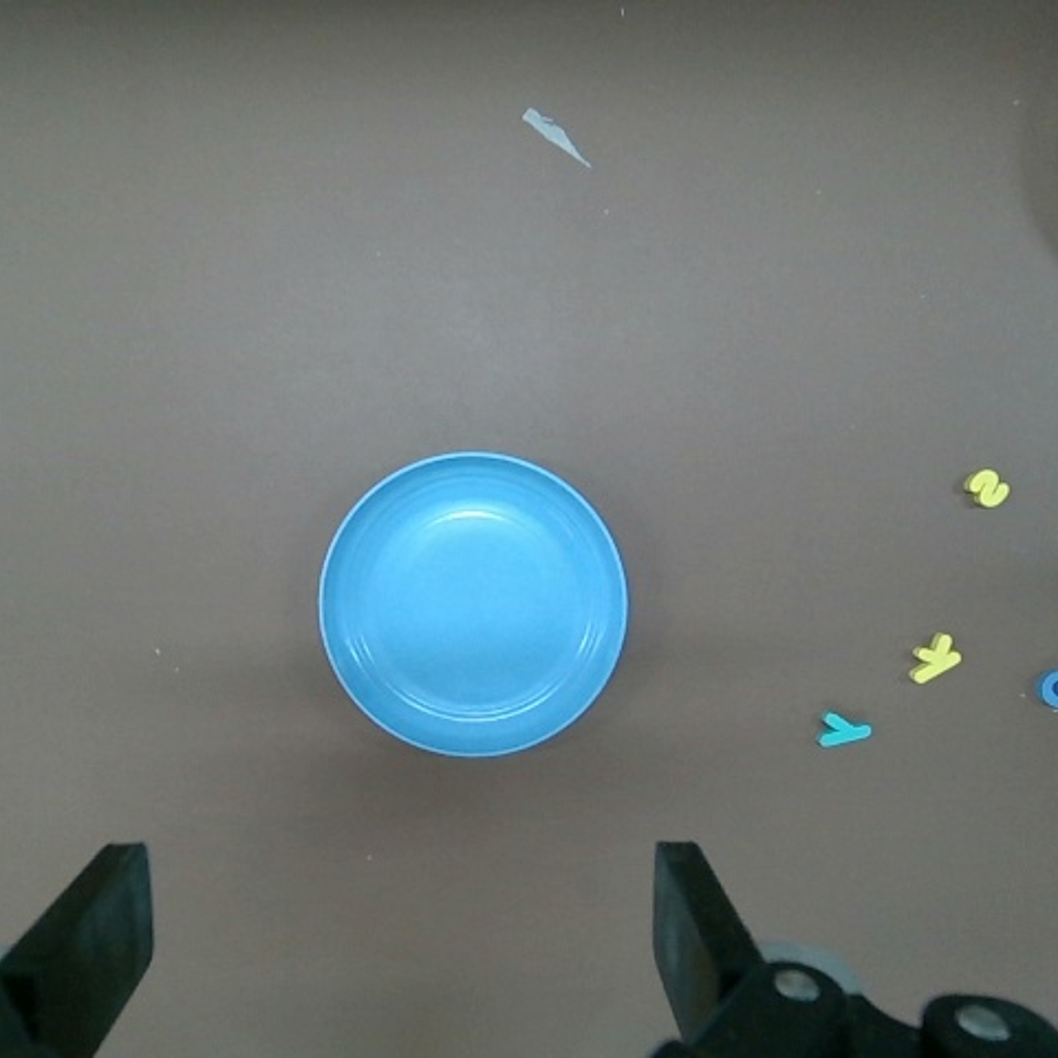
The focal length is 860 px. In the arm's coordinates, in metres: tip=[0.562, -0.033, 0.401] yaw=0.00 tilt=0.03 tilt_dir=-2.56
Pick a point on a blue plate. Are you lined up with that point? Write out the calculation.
Blue plate: at (474, 589)
Going straight down, the gripper lands at: (461, 568)
Gap right in the image ~ 0.009 m
Gap up in the image ~ -0.014 m
Image right, in the arm's axes = (cos(yaw), sin(yaw)) = (cos(0.00), sin(0.00)) = (1.000, 0.000)
Image up, in the arm's axes = (-sin(yaw), cos(yaw)) = (0.000, 1.000)
Move = gap right * image right + gap up * image up = 0.009 * (1.000, 0.000) + (-0.014) * (0.000, 1.000) = (0.009, -0.014) m
Goal = tip + move = (0.562, -0.033) + (0.009, -0.014) = (0.571, -0.047) m
Length of the move = sqrt(0.009**2 + (-0.014)**2) = 0.017 m
Lined up (within 0.02 m)? 0.017 < 0.02, so yes
